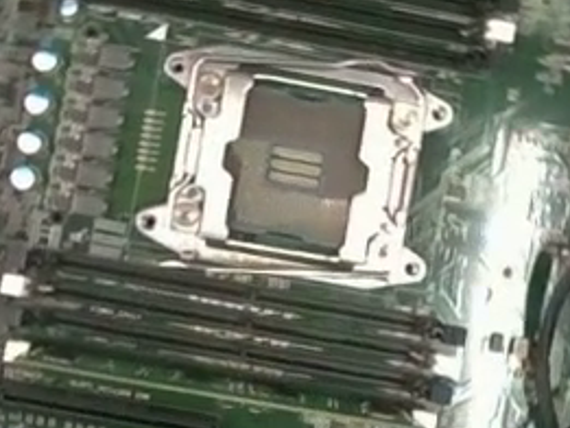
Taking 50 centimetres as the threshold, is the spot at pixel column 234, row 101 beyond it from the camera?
no
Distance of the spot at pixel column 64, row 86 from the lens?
30.6 centimetres
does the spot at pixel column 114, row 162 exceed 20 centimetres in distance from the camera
yes
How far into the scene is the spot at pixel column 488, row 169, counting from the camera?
31.6 centimetres
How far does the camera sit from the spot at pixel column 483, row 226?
31.6 centimetres
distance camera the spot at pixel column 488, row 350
31.6 centimetres
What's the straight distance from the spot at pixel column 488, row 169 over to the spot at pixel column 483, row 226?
2.1 centimetres
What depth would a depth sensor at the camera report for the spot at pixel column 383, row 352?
31.2 centimetres
